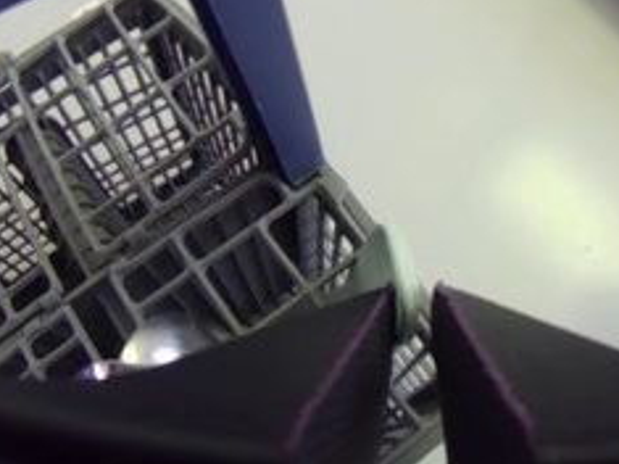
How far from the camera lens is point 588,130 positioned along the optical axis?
27.4 centimetres

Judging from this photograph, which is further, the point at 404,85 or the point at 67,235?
the point at 404,85

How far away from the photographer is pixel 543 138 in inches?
10.73

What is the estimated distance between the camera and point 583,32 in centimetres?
29.5

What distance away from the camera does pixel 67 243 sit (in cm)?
13.8

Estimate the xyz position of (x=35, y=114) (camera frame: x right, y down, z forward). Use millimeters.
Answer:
(-75, -29, 148)

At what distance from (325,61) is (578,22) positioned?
0.484 ft

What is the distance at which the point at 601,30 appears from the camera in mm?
296

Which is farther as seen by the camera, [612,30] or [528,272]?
[612,30]

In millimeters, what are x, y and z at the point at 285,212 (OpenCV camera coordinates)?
(-5, -4, 135)

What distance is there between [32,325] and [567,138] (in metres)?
0.249

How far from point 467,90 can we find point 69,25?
197mm

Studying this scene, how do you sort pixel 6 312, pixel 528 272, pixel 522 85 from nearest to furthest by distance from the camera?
pixel 6 312 < pixel 528 272 < pixel 522 85

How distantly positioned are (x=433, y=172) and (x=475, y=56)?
0.240ft

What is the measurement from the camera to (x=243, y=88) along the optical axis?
9.7 centimetres

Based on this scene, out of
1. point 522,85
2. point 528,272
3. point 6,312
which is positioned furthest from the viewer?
point 522,85

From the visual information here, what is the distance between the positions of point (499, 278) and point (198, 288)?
0.526 ft

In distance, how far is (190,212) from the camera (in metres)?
0.135

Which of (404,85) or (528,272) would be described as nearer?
(528,272)

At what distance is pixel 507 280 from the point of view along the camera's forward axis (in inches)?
9.82

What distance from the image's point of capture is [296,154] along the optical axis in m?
0.123

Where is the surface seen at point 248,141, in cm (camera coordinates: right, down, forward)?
(-1.4, -2.0, 13.4)

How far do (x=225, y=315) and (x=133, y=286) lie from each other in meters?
0.023
